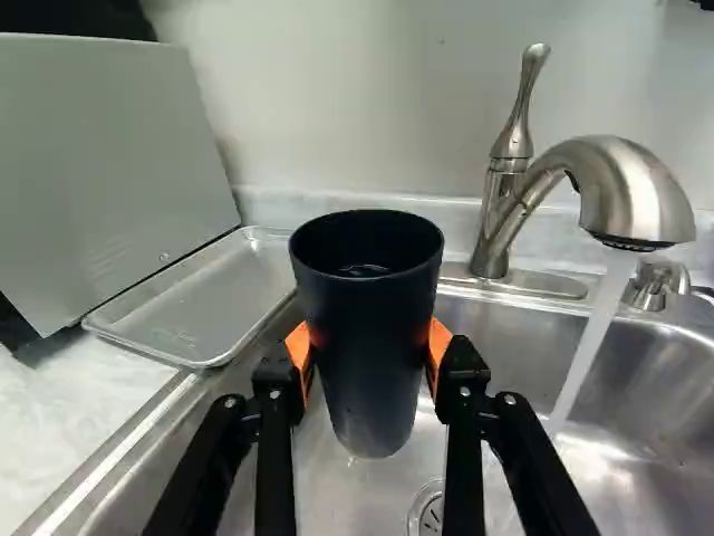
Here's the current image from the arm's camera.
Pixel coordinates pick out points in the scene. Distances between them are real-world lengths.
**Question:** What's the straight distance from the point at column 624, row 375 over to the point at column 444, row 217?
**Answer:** roughly 33.5 cm

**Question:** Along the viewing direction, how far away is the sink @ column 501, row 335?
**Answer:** roughly 38.7 cm

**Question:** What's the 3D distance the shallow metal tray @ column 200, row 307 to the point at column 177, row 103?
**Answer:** roughly 31.4 cm

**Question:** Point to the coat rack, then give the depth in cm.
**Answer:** I can't find the coat rack in this picture.

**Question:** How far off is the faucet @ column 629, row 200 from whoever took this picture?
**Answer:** roughly 14.0 cm

